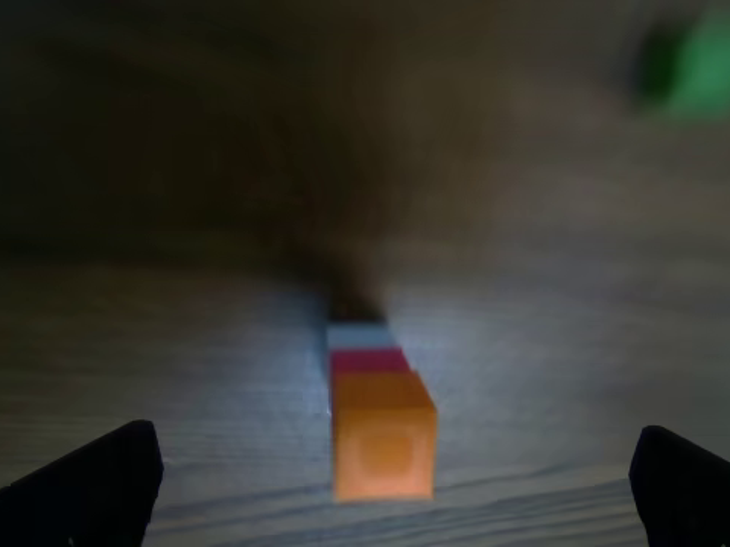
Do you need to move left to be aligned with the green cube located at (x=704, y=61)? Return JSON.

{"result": false}

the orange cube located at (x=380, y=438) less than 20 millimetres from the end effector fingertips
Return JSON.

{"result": false}

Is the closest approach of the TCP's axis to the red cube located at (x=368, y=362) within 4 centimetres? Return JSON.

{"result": true}

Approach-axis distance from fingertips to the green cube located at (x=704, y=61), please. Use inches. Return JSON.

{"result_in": 5.0}

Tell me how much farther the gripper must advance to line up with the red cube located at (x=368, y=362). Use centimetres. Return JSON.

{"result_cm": 6.4}

